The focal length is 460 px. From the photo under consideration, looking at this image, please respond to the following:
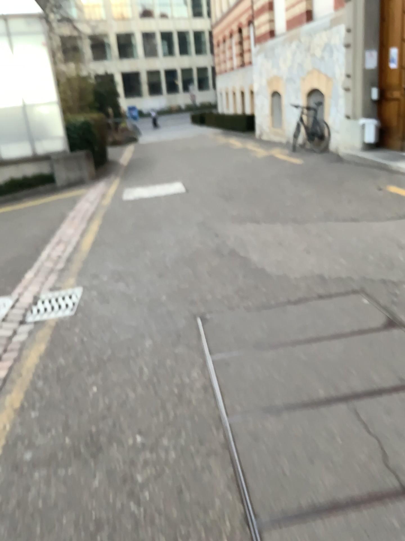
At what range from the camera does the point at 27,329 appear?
3.27 metres

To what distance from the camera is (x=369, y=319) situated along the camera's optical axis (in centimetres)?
279

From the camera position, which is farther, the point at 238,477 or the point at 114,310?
the point at 114,310

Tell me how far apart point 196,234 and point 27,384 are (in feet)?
8.88

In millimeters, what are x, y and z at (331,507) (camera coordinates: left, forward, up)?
(-447, 1574, -836)

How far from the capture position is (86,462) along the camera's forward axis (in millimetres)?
1914

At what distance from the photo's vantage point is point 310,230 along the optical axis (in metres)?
4.61

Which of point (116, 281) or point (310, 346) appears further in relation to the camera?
point (116, 281)

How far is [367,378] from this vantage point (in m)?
2.24

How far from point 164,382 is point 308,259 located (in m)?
1.94

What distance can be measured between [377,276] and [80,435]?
92.7 inches

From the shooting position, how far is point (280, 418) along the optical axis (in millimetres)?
2023

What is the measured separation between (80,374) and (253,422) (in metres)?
1.08

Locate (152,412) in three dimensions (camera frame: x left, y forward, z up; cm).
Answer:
(24, 218, -70)

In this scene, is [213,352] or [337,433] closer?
[337,433]

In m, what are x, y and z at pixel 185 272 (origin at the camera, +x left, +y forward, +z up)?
(0.14, 3.90, -0.07)

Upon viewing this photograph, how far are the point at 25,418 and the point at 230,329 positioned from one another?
1266 millimetres

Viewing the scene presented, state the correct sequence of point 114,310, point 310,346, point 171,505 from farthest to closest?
point 114,310, point 310,346, point 171,505

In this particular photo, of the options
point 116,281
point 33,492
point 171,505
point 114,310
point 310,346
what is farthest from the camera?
point 116,281

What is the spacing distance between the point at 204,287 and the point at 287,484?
2.00 metres

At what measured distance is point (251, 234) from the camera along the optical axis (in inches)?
185

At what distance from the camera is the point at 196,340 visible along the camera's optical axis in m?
2.79

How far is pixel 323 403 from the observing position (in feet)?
6.86
